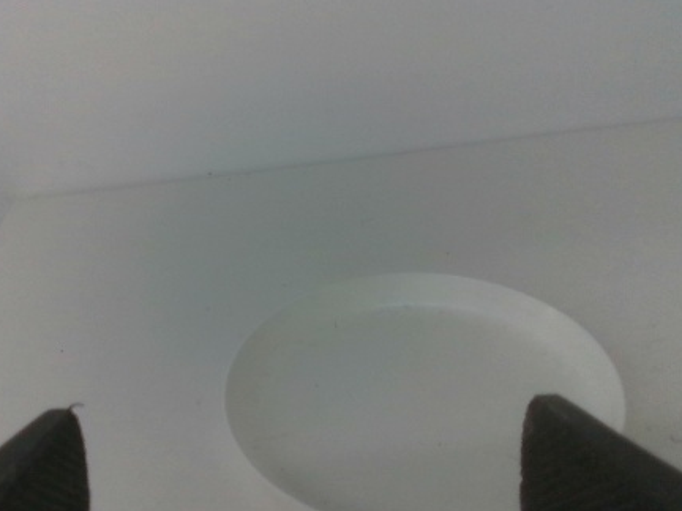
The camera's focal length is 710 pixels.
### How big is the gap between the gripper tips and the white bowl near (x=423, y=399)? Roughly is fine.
240 mm

